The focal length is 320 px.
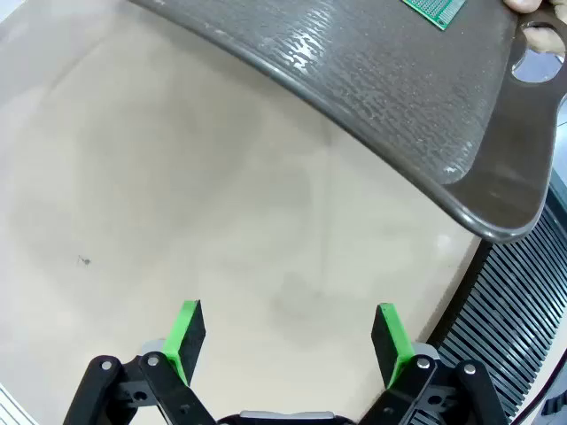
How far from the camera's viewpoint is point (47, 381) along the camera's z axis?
0.21 m

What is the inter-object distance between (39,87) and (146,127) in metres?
0.16

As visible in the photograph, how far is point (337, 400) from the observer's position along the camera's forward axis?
0.25 meters

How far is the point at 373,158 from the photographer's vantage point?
11.66 inches

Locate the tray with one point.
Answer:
(398, 97)

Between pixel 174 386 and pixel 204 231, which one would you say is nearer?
pixel 174 386

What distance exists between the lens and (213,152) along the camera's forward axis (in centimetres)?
27.2

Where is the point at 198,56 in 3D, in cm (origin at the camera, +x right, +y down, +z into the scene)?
(-8.6, -16.7, 28.5)

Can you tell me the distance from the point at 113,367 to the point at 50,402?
0.25 meters

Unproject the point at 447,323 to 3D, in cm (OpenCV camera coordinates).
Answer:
(15.9, 10.0, 26.7)

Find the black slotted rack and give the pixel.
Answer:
[522, 311]

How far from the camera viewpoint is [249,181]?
273 mm

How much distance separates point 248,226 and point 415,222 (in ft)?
0.53

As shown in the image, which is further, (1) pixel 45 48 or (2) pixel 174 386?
(1) pixel 45 48

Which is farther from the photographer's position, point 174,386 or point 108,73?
point 108,73

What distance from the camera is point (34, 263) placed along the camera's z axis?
0.23 metres

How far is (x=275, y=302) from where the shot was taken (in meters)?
0.26

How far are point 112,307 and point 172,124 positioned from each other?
0.17 meters

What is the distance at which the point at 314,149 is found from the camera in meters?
0.29
